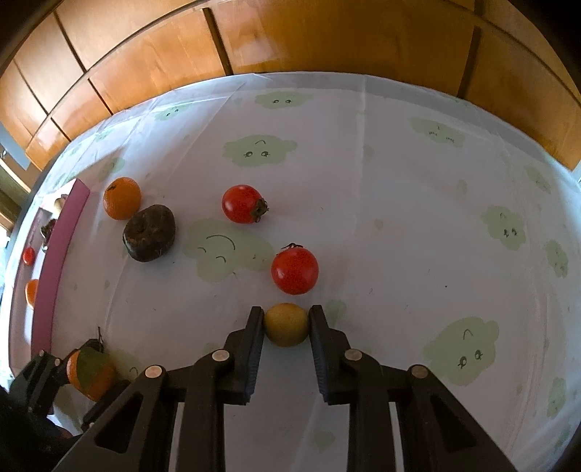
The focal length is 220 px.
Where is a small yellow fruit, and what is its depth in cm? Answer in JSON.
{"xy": [286, 324], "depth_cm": 10.6}
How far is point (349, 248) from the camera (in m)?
0.135
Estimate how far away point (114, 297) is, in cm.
14.0
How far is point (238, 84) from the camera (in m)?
0.247
